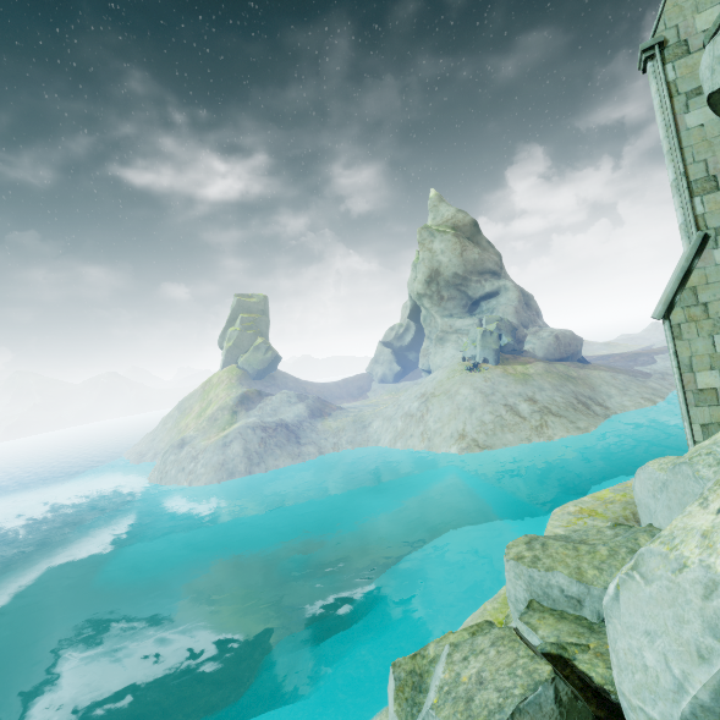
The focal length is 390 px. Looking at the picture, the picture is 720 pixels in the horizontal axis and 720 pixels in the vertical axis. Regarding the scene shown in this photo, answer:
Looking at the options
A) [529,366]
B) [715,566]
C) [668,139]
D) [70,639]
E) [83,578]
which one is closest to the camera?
[715,566]

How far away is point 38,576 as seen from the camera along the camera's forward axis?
36104 mm

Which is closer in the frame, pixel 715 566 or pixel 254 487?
pixel 715 566

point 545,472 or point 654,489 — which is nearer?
point 654,489

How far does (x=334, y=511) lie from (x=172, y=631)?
529 inches

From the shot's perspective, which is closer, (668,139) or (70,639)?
(668,139)

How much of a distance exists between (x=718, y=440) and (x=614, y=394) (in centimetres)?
3805

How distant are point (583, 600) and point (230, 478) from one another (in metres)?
36.8

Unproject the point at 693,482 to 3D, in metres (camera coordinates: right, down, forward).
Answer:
(6.33, 2.31, 7.51)

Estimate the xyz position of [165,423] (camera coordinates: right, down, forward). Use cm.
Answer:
(-3336, 1083, 6744)

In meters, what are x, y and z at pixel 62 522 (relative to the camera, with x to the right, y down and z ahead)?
(-38.99, 21.27, 51.96)

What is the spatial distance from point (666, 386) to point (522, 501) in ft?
94.4

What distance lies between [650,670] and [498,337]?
43.5 metres

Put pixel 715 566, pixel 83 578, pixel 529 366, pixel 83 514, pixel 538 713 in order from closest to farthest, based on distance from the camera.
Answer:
1. pixel 715 566
2. pixel 538 713
3. pixel 83 578
4. pixel 529 366
5. pixel 83 514

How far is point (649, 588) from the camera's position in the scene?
2398mm

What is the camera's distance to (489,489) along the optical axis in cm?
2992

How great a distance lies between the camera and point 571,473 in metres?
30.8

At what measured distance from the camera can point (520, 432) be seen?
3426 cm

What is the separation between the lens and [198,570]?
31.2m

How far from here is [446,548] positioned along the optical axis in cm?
2025

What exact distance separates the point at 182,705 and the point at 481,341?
37.7 metres

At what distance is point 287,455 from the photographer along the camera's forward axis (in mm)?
41754

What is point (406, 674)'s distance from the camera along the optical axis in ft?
21.5
